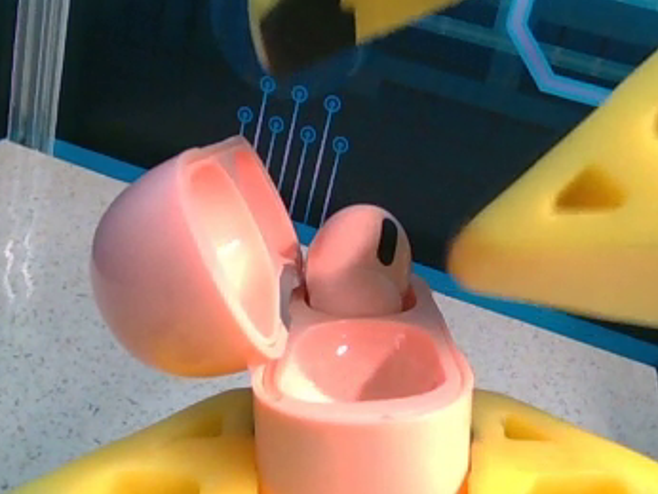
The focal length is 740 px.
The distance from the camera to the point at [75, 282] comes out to 58.5 cm.
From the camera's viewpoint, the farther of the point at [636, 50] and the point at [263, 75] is the point at [263, 75].
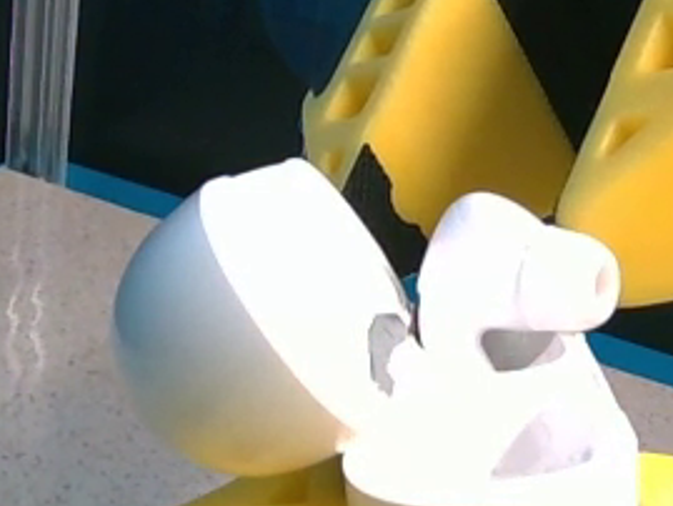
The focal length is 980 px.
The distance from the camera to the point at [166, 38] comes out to 84.9 cm.
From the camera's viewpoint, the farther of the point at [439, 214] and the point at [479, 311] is the point at [439, 214].
